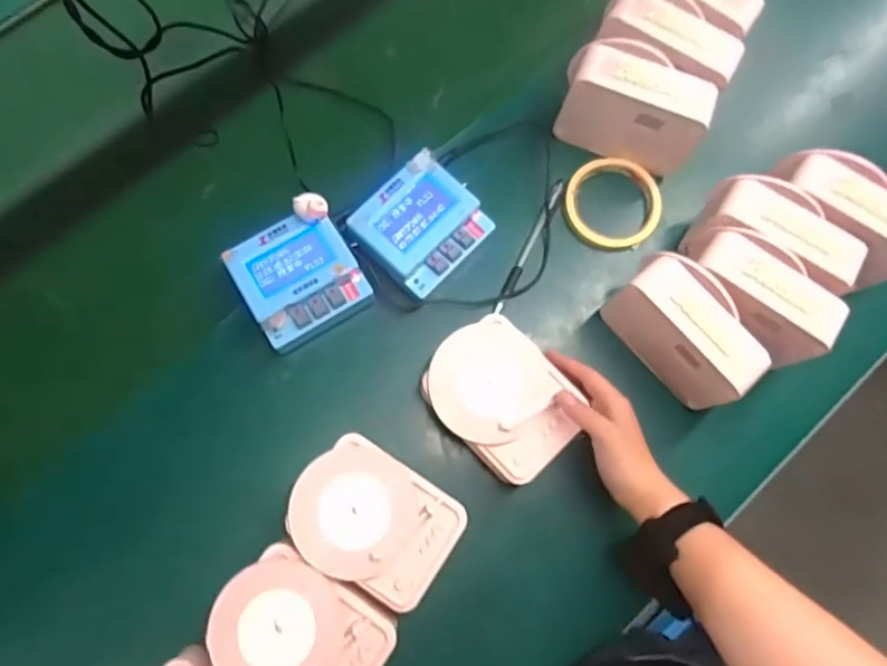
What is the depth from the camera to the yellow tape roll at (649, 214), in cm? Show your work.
Edge pixels: (563, 204), (663, 204)
Actual size parallel to the image plane: about 9.8 cm
Size in the image = 663 - 563 = 100 px
Focal length: about 620 px
Distance = focal length * actual size / size in the image = 620 * 9.8 / 100 = 60.8 cm
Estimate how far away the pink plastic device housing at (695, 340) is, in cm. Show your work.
Edge pixels: (634, 275), (747, 392)
Actual size parallel to the image plane: about 14.1 cm
Size in the image = sqrt((747 - 634)^2 + (392 - 275)^2) = 163 px
Distance = focal length * actual size / size in the image = 620 * 14.1 / 163 = 53.6 cm
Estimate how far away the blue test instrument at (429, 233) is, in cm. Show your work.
Edge pixels: (380, 264), (464, 183)
Actual size parallel to the image plane: about 10.8 cm
Size in the image = sqrt((464 - 380)^2 + (264 - 183)^2) = 117 px
Distance = focal length * actual size / size in the image = 620 * 10.8 / 117 = 57.2 cm
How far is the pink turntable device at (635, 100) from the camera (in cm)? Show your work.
Edge pixels: (569, 73), (710, 125)
Actual size parallel to the image plane: about 14.2 cm
Size in the image = sqrt((710 - 569)^2 + (125 - 73)^2) = 150 px
Distance = focal length * actual size / size in the image = 620 * 14.2 / 150 = 58.7 cm
